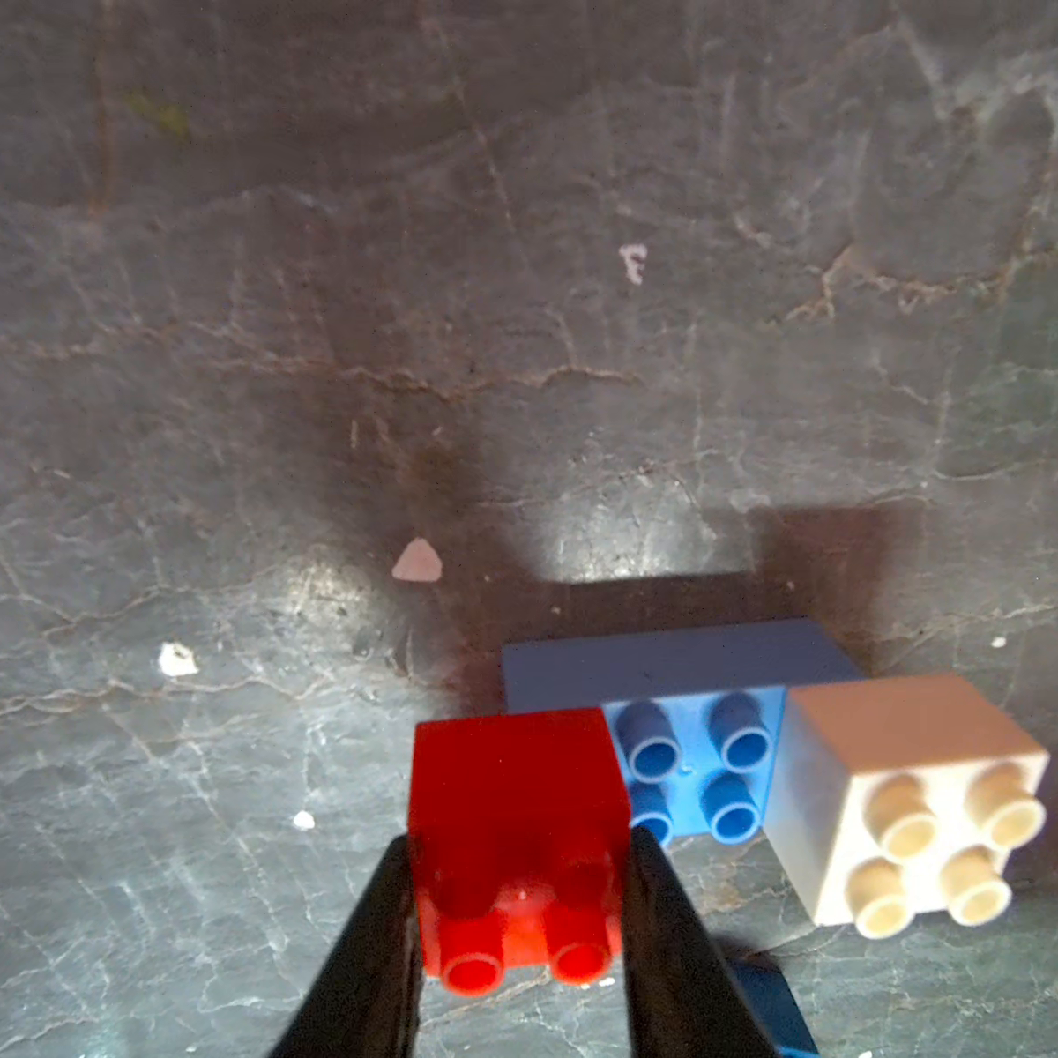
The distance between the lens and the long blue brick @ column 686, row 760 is 4.2 inches.
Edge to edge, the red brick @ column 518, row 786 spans 1.2 inches.
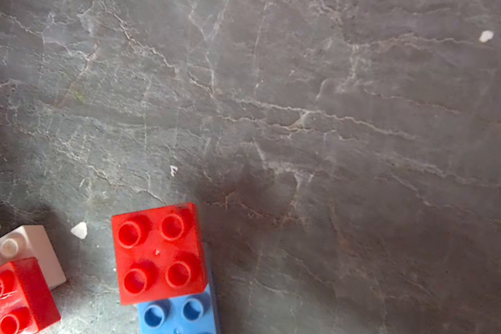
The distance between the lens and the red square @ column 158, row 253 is 5.0 inches.
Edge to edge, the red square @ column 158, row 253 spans 1.3 inches.
